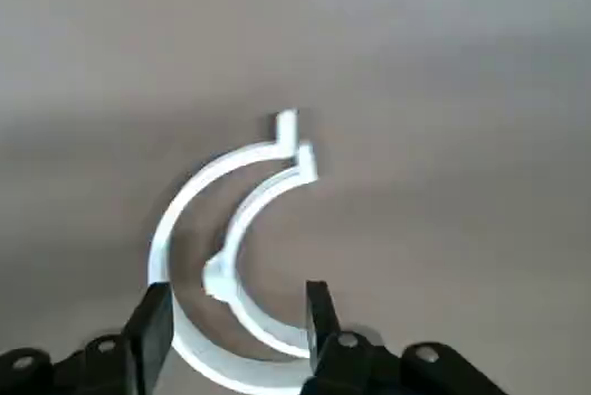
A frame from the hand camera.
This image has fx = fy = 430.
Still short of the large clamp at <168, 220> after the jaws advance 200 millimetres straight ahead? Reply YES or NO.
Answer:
NO
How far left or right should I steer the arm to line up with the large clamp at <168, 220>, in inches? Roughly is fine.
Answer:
left: 2 inches
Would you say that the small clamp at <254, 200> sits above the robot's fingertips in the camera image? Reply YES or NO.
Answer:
YES
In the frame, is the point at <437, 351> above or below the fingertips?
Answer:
below
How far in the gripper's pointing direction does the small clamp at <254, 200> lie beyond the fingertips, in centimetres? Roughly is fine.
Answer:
11 centimetres
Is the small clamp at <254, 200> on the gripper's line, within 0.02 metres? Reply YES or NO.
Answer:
YES
